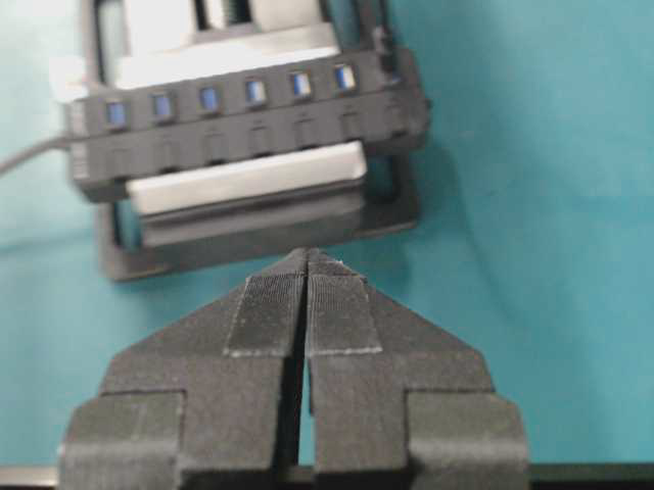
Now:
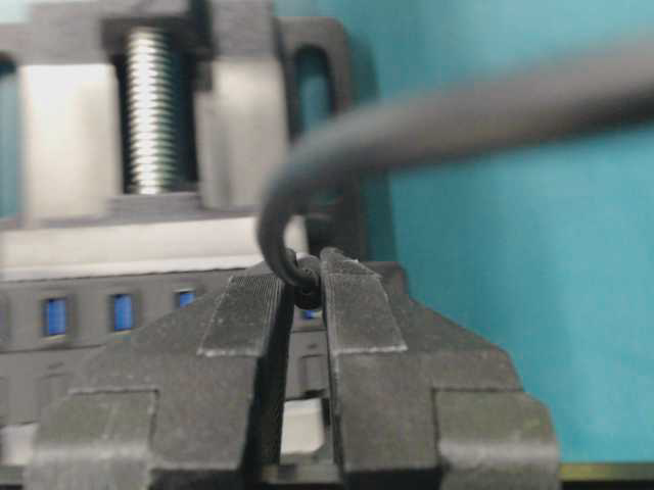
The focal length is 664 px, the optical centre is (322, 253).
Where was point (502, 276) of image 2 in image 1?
[500, 94]
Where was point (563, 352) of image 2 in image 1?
[560, 145]
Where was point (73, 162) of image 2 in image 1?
[162, 30]
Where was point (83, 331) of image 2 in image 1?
[182, 111]
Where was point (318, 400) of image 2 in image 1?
[358, 143]
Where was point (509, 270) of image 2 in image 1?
[505, 89]
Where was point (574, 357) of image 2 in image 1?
[570, 148]
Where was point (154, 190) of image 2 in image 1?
[223, 29]
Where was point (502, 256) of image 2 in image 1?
[498, 80]
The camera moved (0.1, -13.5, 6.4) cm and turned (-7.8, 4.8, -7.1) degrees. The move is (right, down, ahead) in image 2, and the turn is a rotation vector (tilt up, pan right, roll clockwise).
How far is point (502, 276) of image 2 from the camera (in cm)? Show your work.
In image 1: (500, 94)
Lens distortion: small
With the camera's turn undone = (500, 94) rotated by (7.8, -4.8, 7.1) degrees = (472, 20)
Parallax in y = 20 - 276 = -256 px
Pixels from centre = 20 - 253 = -233 px
Depth = (focal length * move down - pixels from centre * move ahead) / parallax = (664 * (-13.5) - (-233) * 6.4) / (-256) = (-8964 - (-1491.2)) / (-256) = -7472.8 / (-256) = 29.2 cm
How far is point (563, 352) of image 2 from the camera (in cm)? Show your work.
In image 1: (560, 145)
Lens distortion: small
With the camera's turn undone = (560, 145) rotated by (7.8, -4.8, 7.1) degrees = (522, 81)
Parallax in y = 81 - 352 = -271 px
Pixels from centre = 81 - 253 = -172 px
Depth = (focal length * move down - pixels from centre * move ahead) / parallax = (664 * (-13.5) - (-172) * 6.4) / (-271) = (-8964 - (-1100.8)) / (-271) = -7863.2 / (-271) = 29.0 cm
